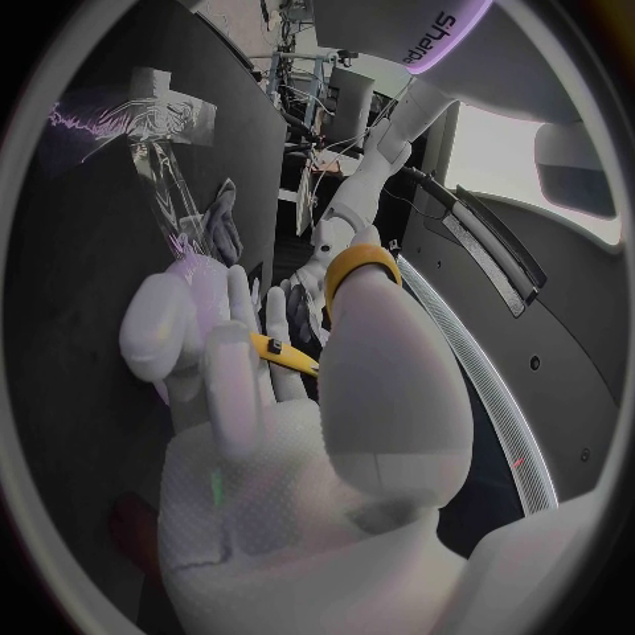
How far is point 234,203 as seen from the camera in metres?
0.367

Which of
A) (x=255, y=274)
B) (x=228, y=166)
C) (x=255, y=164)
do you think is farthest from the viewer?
(x=255, y=274)

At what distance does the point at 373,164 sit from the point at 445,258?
6.205 ft

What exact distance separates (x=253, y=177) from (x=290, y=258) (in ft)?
6.122

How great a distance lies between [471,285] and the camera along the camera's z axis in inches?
50.01

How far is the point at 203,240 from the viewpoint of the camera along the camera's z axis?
17.5 cm

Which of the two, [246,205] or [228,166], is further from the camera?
[246,205]

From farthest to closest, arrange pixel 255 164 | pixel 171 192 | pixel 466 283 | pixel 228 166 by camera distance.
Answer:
pixel 466 283
pixel 255 164
pixel 228 166
pixel 171 192

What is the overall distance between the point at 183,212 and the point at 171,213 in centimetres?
1.9

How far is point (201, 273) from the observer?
16.8 centimetres

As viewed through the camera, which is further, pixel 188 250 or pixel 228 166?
pixel 228 166

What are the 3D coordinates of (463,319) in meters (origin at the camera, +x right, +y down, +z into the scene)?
(1.435, 0.029, 1.349)

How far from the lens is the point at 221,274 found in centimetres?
18.7

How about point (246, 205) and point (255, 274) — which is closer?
point (246, 205)

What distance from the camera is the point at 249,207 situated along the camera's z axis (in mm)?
452

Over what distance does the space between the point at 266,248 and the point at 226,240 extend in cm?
40.5

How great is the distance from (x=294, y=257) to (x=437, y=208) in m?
1.986

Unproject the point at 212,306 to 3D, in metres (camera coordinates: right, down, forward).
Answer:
(-0.104, -0.008, 0.166)

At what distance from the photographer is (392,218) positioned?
8.592ft

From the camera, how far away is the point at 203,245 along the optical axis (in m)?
0.176

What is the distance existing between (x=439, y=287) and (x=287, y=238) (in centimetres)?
241.1

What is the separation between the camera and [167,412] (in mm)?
233

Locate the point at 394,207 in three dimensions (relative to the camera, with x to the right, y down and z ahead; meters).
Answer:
(1.324, -1.418, 2.524)
